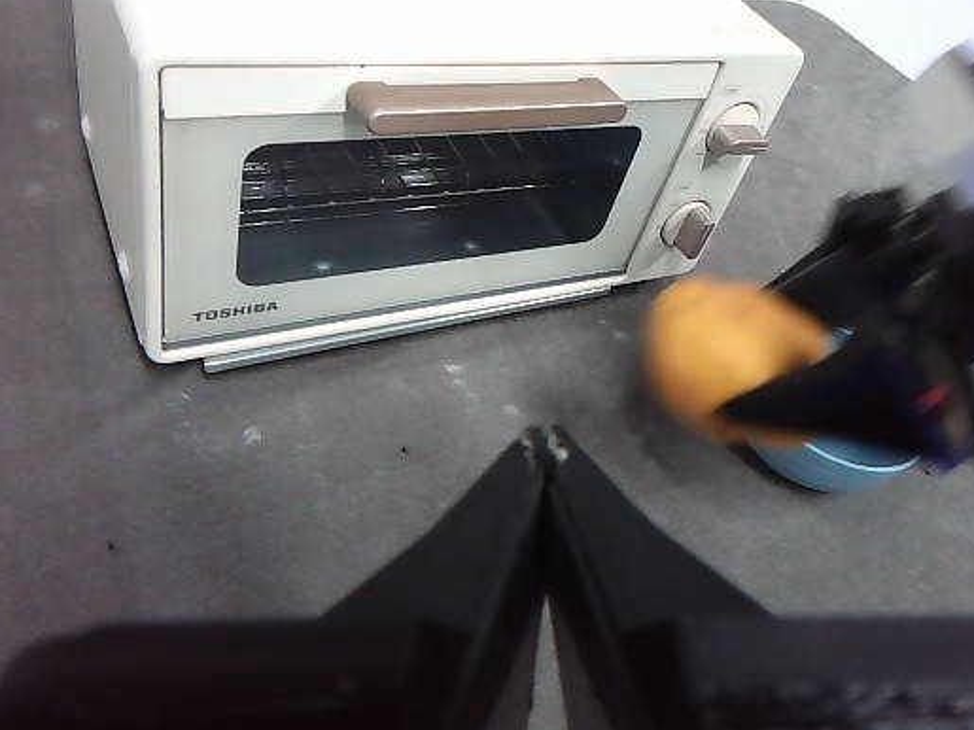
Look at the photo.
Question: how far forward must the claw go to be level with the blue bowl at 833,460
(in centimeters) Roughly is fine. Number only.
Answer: 31

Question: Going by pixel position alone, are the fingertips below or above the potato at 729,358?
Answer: Below.

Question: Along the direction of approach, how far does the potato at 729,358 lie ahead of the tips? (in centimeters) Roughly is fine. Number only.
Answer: 24

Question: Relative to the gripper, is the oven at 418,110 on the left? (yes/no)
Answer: Yes.

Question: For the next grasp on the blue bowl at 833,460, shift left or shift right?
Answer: right

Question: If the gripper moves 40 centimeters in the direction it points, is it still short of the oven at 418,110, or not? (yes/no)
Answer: No.

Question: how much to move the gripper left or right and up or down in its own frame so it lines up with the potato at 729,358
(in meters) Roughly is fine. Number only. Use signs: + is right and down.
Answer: (+0.08, +0.10)

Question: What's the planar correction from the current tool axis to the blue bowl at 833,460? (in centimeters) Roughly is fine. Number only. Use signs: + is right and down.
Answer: (+16, +19)

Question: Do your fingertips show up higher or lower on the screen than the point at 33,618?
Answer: Higher.

